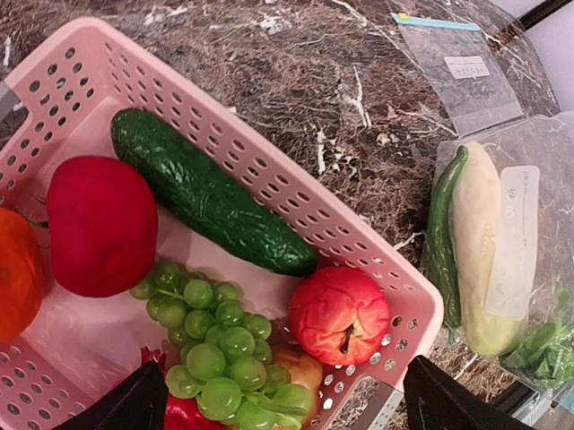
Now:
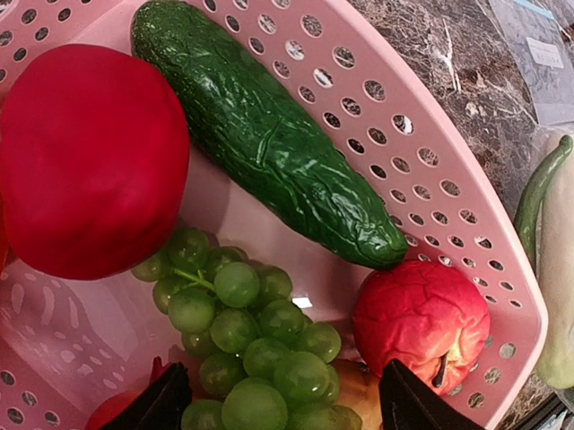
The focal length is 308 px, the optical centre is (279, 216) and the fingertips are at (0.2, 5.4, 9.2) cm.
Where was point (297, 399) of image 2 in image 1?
[233, 354]
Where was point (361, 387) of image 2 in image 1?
[294, 359]
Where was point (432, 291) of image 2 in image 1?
[328, 284]
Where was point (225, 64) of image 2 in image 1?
[173, 155]
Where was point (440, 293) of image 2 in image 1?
[333, 285]
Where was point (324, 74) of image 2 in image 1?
[233, 154]
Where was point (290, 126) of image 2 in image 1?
[217, 190]
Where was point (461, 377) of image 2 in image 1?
[372, 348]
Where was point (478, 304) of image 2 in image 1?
[366, 290]
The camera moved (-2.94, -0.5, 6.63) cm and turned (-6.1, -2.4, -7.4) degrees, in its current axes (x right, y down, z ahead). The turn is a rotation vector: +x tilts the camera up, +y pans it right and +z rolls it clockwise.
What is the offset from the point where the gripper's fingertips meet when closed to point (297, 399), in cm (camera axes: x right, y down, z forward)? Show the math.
Match in image 1: (233, 354)
Lens distortion: significant, but it mostly cancels in the depth
Corrected for the turn = (233, 354) rotated by (6.1, 2.4, 7.4) degrees = (233, 310)
Disparity in y = 310 - 399 = -89 px
Pixels from centre = 310 - 216 = 94 px
Depth = (focal length · move down - pixels from centre · move ahead) / disparity = (308 · (-0.5) - 94 · 6.63) / (-89) = (-154 - 623.22) / (-89) = -777.22 / (-89) = 8.7 cm
Right of the camera ≈ 0.6 cm
Down from the camera ≈ 5.9 cm
From the fingertips = (right, down, depth) - fingertips = (0.6, 5.9, 8.7) - (0.2, 5.4, 9.2) = (0.4, 0.5, -0.5) cm
Would closing now pinch that exact spot? yes
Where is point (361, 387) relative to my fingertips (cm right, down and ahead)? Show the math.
Match in image 1: (294, 359)
Lens distortion: too large to triangulate
Depth by eye ≈ 11.8 cm
Right of the camera ≈ 3.6 cm
Down from the camera ≈ 7.6 cm
From the fingertips = (right, down, depth) - fingertips = (3.6, 7.6, 11.8) - (0.2, 5.4, 9.2) = (3.4, 2.2, 2.6) cm
Would closing now pinch that exact spot? no
